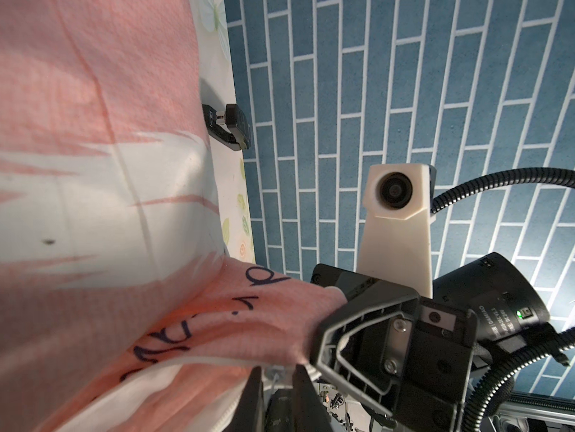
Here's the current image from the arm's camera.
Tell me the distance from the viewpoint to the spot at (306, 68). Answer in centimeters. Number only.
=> 42.4
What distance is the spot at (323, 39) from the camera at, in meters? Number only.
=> 0.404
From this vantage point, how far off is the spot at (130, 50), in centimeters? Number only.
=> 9.0
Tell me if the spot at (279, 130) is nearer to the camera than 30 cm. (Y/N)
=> N
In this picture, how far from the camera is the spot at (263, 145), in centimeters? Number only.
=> 49.0
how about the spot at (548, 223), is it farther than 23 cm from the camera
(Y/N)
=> Y
